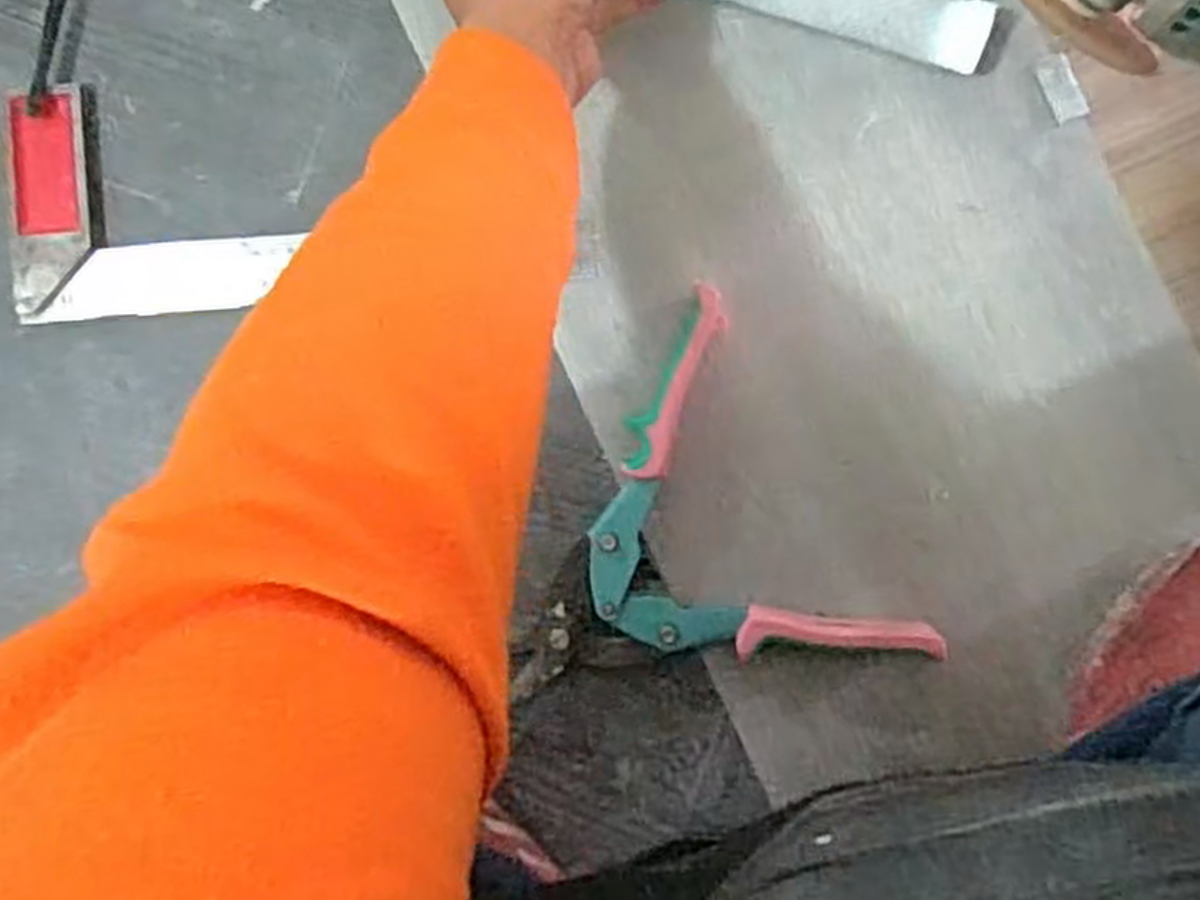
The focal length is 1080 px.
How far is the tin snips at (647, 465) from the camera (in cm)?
55.6
